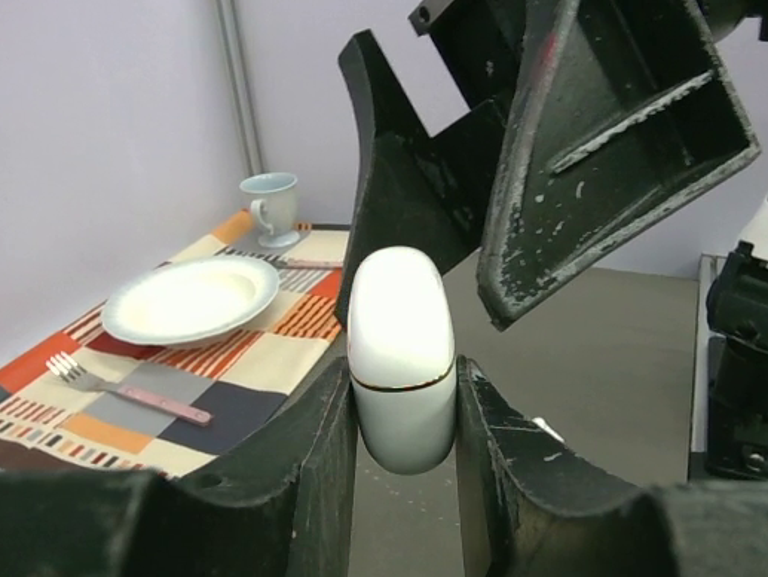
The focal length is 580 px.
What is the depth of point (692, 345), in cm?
61.6
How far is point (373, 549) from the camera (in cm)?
42.6
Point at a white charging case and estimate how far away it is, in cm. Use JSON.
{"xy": [400, 316], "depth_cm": 12.2}
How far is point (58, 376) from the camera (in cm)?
62.7
